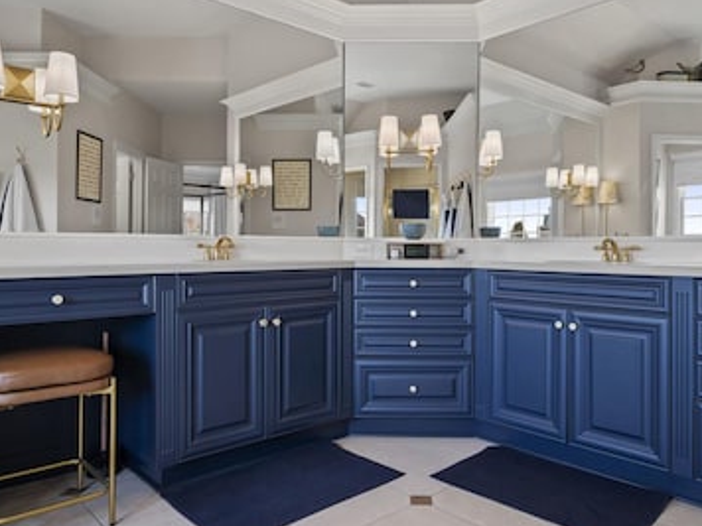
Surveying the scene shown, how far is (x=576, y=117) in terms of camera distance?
2962 millimetres

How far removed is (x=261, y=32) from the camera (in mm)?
3041

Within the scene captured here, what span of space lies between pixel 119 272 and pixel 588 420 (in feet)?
6.78

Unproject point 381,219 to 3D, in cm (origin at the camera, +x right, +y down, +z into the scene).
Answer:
(19, -27, 342)

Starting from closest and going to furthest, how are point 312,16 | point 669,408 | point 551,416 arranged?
point 669,408, point 551,416, point 312,16

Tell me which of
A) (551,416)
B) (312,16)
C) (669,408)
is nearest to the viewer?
(669,408)

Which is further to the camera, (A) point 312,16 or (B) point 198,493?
(A) point 312,16

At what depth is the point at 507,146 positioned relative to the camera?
10.6 ft

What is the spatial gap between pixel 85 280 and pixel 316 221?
149cm

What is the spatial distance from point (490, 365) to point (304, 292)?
103cm

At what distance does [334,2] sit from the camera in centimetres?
325

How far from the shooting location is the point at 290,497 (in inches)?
92.2

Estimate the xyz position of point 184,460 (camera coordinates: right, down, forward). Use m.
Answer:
(-0.68, 0.81, 2.39)

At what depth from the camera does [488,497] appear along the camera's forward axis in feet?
7.63

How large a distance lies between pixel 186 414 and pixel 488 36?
8.73ft

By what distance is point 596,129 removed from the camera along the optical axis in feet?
9.47

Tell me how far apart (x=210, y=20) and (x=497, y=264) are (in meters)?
1.93

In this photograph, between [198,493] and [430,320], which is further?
[430,320]

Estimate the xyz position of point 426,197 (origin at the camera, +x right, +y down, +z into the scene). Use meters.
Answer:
(0.47, -0.40, 3.40)

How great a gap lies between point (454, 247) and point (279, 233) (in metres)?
1.06

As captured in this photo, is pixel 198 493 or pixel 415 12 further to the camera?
pixel 415 12

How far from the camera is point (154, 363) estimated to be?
7.60ft

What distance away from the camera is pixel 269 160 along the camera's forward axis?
3.15 meters
